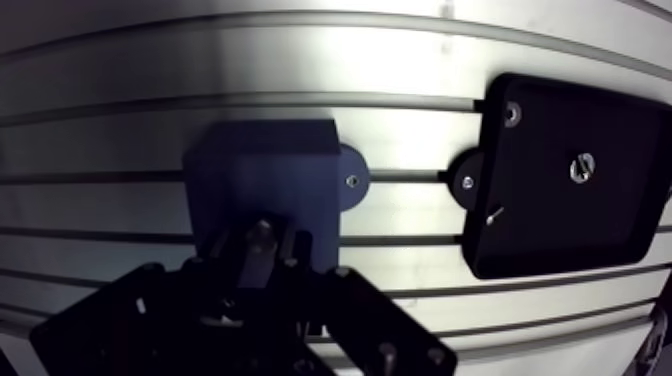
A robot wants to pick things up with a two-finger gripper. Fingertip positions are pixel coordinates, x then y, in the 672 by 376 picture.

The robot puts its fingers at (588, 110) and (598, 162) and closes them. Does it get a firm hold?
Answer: No

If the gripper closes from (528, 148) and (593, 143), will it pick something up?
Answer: No

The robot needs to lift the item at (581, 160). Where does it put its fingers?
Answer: [[565, 190], [592, 139]]

